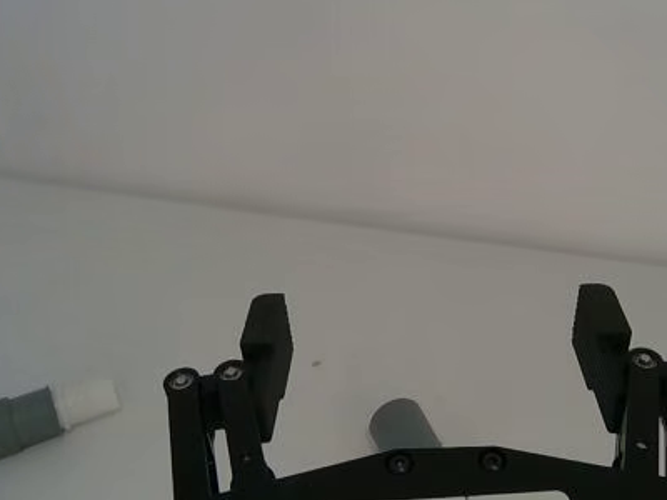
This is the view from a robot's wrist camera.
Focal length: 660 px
the surface at column 149, row 494 depth: 30 cm.
which nearer the surface at column 466, row 267 or the surface at column 87, row 442: The surface at column 87, row 442.
measured distance the surface at column 359, row 135 to the surface at column 581, row 127: 15 cm.
closer to camera (the surface at column 472, row 39 vs the surface at column 359, row 135): The surface at column 472, row 39.
the surface at column 581, row 127 depth estimate: 41 cm.
